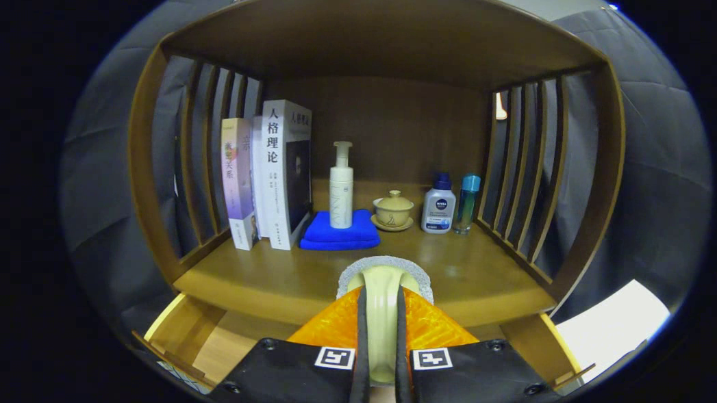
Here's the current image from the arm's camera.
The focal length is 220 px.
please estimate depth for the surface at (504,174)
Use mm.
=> It's about 349mm away.
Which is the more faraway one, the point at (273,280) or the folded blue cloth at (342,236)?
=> That would be the folded blue cloth.
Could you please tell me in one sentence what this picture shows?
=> A gripper holds a pale, smooth object in front of a wooden shelf with books, bottles, a lidded cup and a folded blue cloth.
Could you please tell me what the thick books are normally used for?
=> Reading and studying
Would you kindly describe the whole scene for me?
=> A wooden shelf unit with slatted sides holds upright books on the left, a white pump bottle on a folded blue cloth, a lidded cup on a saucer, and two small bottles on the right. In the foreground, a black and orange gripper with square markers holds a pale, smooth object. Dark grey fabric hangs around the shelf.
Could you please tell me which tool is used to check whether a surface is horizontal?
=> A spirit level
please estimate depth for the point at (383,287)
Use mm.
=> About 129mm.
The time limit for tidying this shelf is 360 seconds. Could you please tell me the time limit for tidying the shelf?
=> 360 seconds
